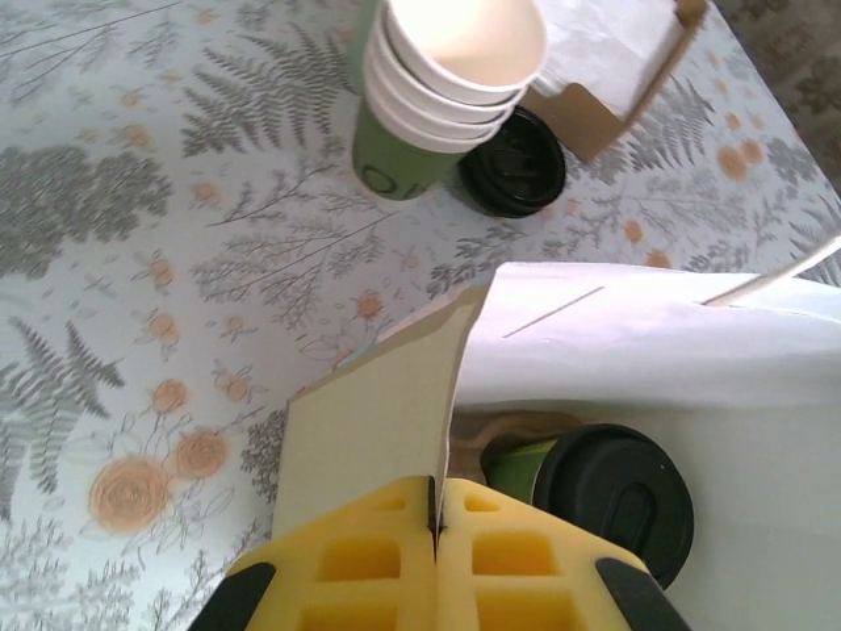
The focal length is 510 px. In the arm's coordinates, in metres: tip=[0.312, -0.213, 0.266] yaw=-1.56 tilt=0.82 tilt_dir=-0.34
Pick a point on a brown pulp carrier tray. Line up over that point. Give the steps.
Brown pulp carrier tray: pixel (506, 427)
Spot straight below the gripper: (294, 487)
Error right in the image ≈ 0.121 m
Error up in the image ≈ 0.034 m
Image right, in the arm's axes = (cos(yaw), sin(yaw)) = (cos(-1.56), sin(-1.56)) = (0.011, -1.000)
Image up, in the arm's axes = (-sin(yaw), cos(yaw)) = (1.000, 0.011)
Move = error right × image right + error up × image up = 0.121 × (0.011, -1.000) + 0.034 × (1.000, 0.011) = (0.035, -0.121) m
Target = tip + move = (0.312, -0.213) + (0.035, -0.121) = (0.347, -0.334) m
Length of the move = √(0.035² + (-0.121)²) = 0.126 m
Lined up before moving (within 0.02 m)? 0.126 ≥ 0.02, so no
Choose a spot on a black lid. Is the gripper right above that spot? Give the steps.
Black lid: pixel (615, 497)
Spot straight below the gripper: (294, 487)
Error right in the image ≈ 0.143 m
Error up in the image ≈ -0.006 m
Image right, in the arm's axes = (cos(yaw), sin(yaw)) = (cos(-1.56), sin(-1.56)) = (0.011, -1.000)
Image up, in the arm's axes = (-sin(yaw), cos(yaw)) = (1.000, 0.011)
Move = error right × image right + error up × image up = 0.143 × (0.011, -1.000) + (-0.006) × (1.000, 0.011) = (-0.004, -0.143) m
Target = tip + move = (0.312, -0.213) + (-0.004, -0.143) = (0.308, -0.356) m
Length of the move = √((-0.004)² + (-0.143)²) = 0.143 m
Lined up (within 0.02 m)? 0.143 ≥ 0.02, so no
